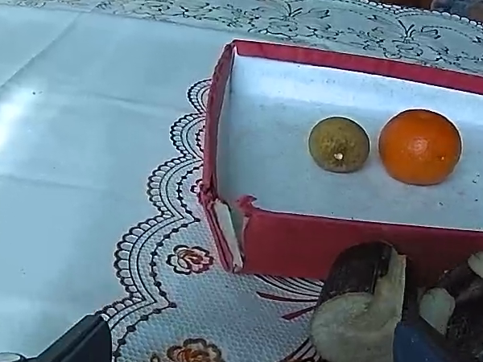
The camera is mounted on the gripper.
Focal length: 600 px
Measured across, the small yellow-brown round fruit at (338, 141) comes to three centimetres.
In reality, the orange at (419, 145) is four centimetres wide.
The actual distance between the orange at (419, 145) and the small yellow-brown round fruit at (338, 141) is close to four centimetres.
